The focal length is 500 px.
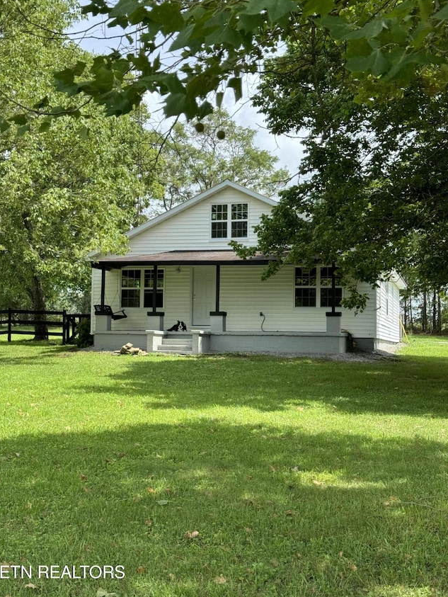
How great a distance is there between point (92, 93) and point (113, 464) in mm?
3288

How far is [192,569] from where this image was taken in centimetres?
275

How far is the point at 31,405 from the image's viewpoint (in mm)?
7317

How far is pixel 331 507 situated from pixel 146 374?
312 inches

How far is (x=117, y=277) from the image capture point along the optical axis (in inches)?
783

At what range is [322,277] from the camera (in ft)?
58.9

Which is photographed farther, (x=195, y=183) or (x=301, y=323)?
(x=195, y=183)

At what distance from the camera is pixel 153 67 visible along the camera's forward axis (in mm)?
2604

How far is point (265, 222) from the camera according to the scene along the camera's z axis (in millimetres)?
13763

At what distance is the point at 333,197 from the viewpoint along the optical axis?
33.5 ft

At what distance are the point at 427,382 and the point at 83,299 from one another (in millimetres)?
42931

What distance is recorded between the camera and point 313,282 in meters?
18.0

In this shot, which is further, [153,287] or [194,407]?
[153,287]

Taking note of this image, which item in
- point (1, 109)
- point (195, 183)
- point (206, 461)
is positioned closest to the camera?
point (206, 461)

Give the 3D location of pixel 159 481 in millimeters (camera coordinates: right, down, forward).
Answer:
(-533, 1516, 4131)

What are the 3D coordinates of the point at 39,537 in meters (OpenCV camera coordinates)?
(-1.15, 1.49, 3.11)

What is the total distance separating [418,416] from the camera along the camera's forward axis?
7.16 metres

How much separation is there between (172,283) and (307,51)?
49.3 feet

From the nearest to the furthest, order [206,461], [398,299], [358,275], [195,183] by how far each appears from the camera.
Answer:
[206,461] < [358,275] < [398,299] < [195,183]

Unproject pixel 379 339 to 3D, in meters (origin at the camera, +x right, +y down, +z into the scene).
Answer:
(6.07, 1.60, 19.46)

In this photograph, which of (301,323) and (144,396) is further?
(301,323)

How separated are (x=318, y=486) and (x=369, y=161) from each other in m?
8.09

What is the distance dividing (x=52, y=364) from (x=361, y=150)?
30.4 ft
